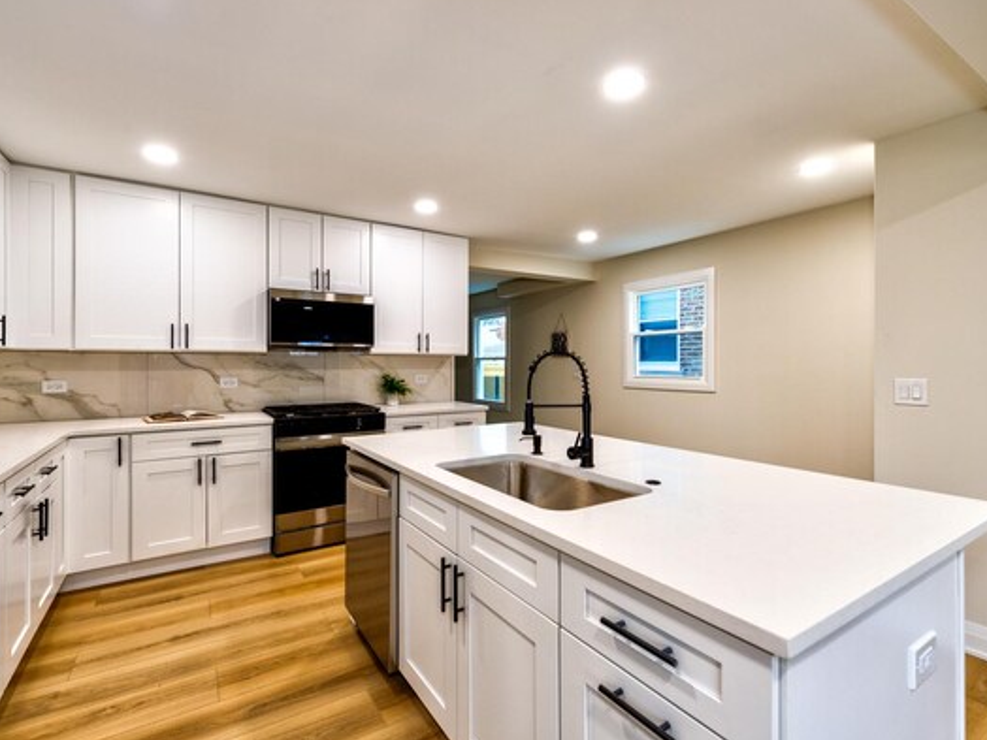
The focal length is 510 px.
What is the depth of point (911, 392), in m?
2.385
